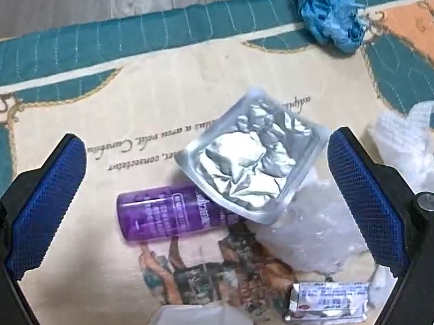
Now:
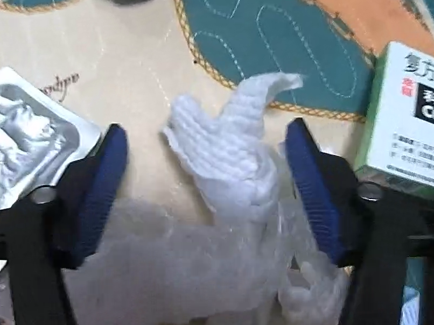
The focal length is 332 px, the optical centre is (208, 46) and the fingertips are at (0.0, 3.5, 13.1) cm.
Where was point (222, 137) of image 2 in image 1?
[411, 130]
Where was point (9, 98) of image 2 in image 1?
[270, 105]
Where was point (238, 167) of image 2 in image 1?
[416, 147]
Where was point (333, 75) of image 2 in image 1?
out of view
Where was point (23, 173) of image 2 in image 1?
[293, 152]
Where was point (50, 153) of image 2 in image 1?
[305, 141]
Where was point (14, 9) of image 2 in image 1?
[257, 47]
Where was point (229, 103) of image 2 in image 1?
[411, 114]
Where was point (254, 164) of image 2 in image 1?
[424, 146]
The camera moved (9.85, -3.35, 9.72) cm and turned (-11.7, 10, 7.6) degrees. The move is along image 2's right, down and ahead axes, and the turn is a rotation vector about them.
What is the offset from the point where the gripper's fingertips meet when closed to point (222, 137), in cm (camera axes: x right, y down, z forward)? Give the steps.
In image 1: (411, 130)
Lens distortion: too large to triangulate
Depth by eye ≈ 11.8 cm
Right of the camera = (x - centre x) × depth / focal length = (222 - 208) × 11.8 / 332 = 0.5 cm
Down from the camera = (y - centre y) × depth / focal length = (137 - 46) × 11.8 / 332 = 3.2 cm
Offset = (right, down, depth) - fingertips = (0.5, 3.2, 11.8) - (0.0, 3.5, 13.1) = (0.5, -0.3, -1.3) cm
Between the fingers? yes
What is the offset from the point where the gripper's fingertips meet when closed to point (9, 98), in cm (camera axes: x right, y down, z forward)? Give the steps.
In image 1: (270, 105)
Lens distortion: too large to triangulate
Depth by eye ≈ 14.0 cm
Right of the camera ≈ -9.7 cm
Down from the camera ≈ 2.5 cm
Offset = (right, down, depth) - fingertips = (-9.7, 2.5, 14.0) - (0.0, 3.5, 13.1) = (-9.7, -1.0, 0.9) cm
Between the fingers? no
